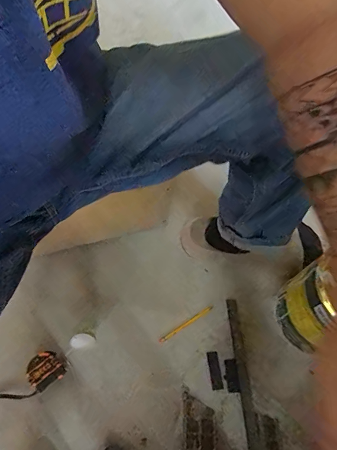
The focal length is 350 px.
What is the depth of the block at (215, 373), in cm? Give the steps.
Edges: (211, 351), (218, 390)
True span across the line of sight ≈ 7.7 cm
Span in pixels = √((218 − 211)² + (390 − 351)²) = 40 px
Distance = focal length × true span ÷ span in pixels = 350 × 7.7 ÷ 40 = 67.4 cm
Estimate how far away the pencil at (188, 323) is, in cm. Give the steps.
Edges: (159, 342), (212, 306)
True span across the line of sight ≈ 12.9 cm
Span in pixels = √((212 − 159)² + (342 − 306)²) = 64 px
Distance = focal length × true span ÷ span in pixels = 350 × 12.9 ÷ 64 = 70.5 cm
